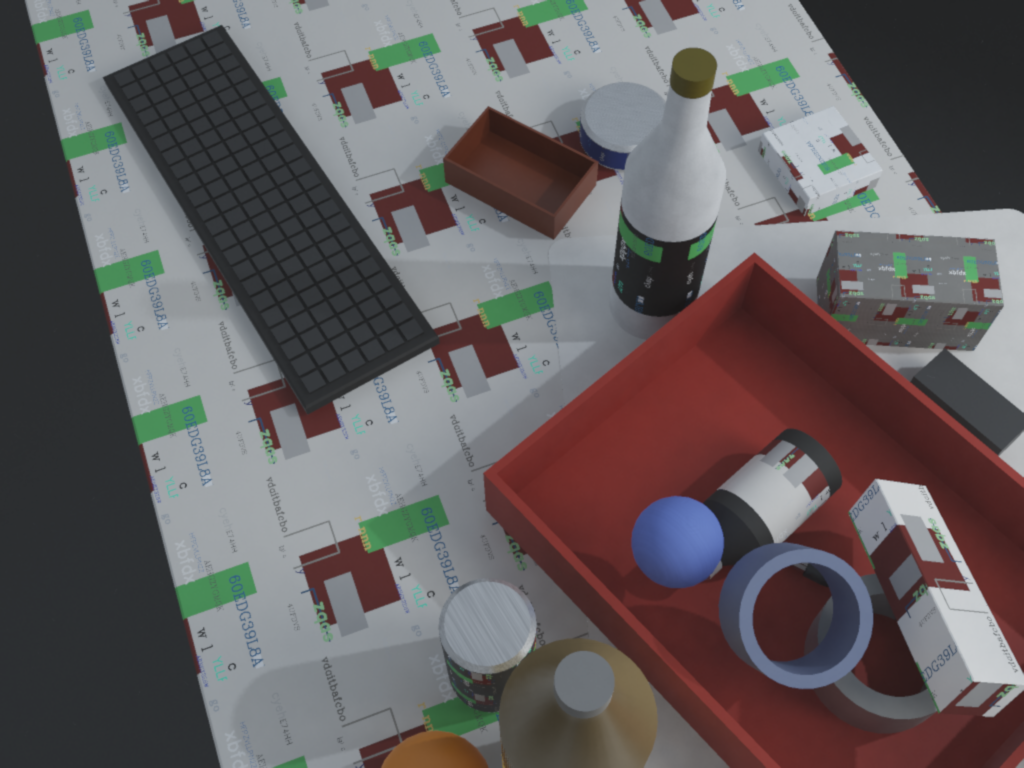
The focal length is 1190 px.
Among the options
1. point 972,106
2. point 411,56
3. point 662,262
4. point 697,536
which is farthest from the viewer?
point 972,106

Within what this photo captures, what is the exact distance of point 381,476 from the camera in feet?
3.222

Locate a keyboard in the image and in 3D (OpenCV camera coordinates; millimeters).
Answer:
(270, 219), at (-220, -150, 1084)

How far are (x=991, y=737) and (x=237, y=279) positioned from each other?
0.717 metres

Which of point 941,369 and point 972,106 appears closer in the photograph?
point 941,369

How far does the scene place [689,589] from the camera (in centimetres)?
93.0

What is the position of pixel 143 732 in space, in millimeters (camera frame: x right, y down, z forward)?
(-537, 507, 1733)

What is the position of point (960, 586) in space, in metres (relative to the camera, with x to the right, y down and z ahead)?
(0.312, 0.141, 0.828)

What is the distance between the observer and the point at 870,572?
936 mm

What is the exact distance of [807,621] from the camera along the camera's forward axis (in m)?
0.918

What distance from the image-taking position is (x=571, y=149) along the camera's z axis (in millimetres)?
1095

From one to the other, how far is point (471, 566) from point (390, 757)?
0.575 ft

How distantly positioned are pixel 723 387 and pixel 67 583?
1236mm

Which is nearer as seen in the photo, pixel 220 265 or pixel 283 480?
pixel 283 480

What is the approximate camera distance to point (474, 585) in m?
0.811

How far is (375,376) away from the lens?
1.021 metres

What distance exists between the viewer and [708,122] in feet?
3.786

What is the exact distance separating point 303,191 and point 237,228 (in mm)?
71
